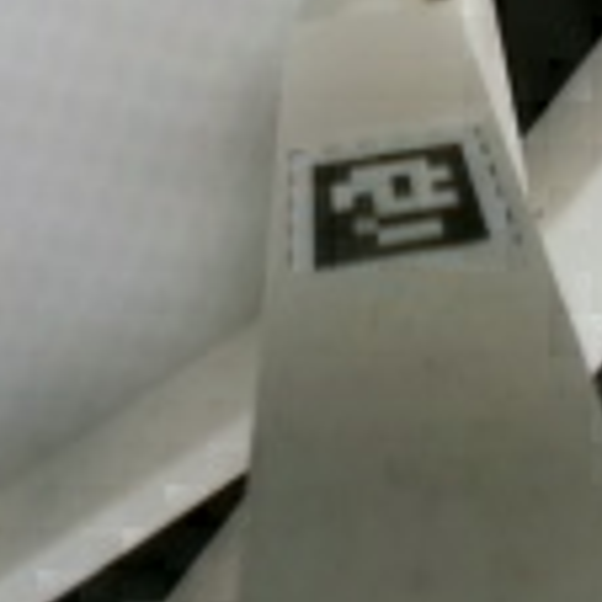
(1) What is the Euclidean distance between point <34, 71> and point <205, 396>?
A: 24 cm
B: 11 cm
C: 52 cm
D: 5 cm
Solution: D
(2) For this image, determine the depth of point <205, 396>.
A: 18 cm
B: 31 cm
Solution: A
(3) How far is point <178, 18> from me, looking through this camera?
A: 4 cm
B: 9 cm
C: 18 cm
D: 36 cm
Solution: C
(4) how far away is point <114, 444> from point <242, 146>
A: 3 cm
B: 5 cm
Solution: B
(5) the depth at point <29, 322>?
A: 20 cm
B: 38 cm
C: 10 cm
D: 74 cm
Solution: A
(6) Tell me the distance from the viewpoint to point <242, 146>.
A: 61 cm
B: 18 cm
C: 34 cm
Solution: B
